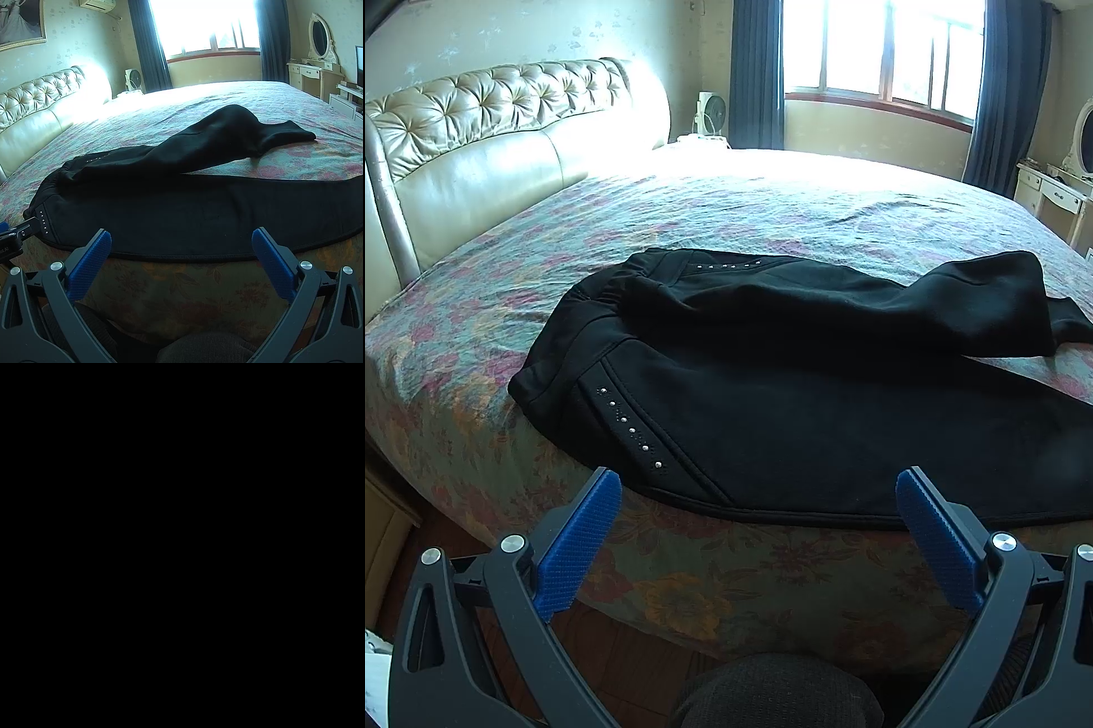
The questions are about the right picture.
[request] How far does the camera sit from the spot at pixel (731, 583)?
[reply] 8.0 inches
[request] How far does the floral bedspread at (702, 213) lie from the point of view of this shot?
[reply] 26.6 inches
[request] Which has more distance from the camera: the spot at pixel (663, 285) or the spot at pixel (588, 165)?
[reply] the spot at pixel (588, 165)
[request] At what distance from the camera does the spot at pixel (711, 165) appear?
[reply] 46.2 inches
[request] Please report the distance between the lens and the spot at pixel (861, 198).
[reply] 30.7 inches
